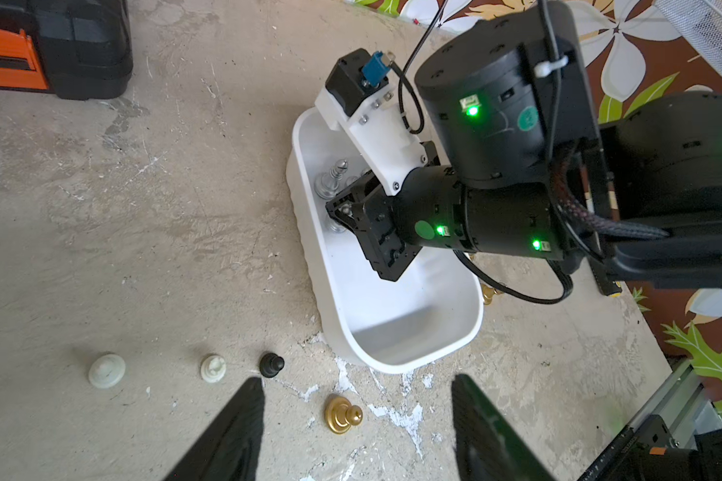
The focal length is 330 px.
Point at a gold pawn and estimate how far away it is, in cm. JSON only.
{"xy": [341, 414], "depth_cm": 27.0}
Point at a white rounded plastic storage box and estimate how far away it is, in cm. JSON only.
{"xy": [393, 325], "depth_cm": 34.0}
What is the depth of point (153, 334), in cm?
24.4
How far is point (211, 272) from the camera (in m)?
0.280
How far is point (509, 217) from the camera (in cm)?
18.2
